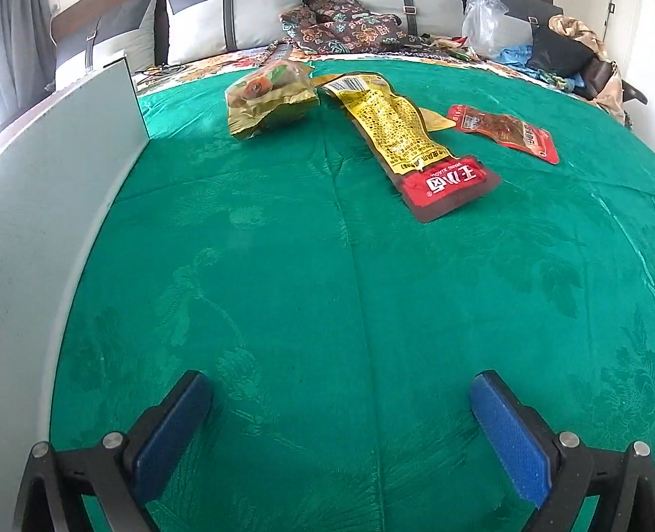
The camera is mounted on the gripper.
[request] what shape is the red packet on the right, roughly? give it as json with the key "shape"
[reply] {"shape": "rectangular"}
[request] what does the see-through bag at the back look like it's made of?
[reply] thin clear plastic
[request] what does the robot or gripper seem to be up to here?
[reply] it seems to be getting ready to pick up packets lying on a green cloth.
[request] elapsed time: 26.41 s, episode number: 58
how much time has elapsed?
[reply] 26.41 s have elapsed.
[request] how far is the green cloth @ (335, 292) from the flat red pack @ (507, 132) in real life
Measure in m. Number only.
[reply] 0.247
